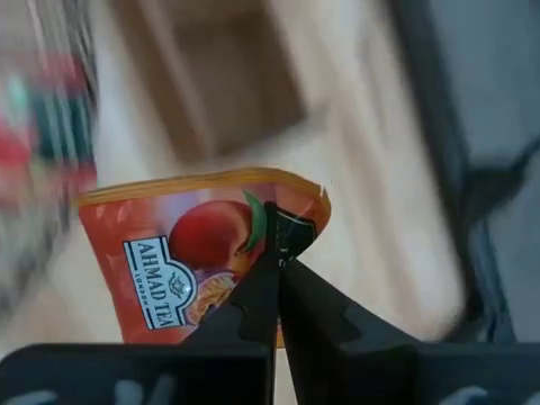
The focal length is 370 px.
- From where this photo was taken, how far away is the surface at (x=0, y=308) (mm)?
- approximately 169mm
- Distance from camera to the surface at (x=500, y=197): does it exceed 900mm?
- nope
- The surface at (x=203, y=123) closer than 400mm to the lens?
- yep
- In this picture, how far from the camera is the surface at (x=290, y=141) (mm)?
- approximately 272mm
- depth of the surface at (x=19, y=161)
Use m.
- approximately 0.175m
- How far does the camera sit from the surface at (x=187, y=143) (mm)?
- approximately 226mm
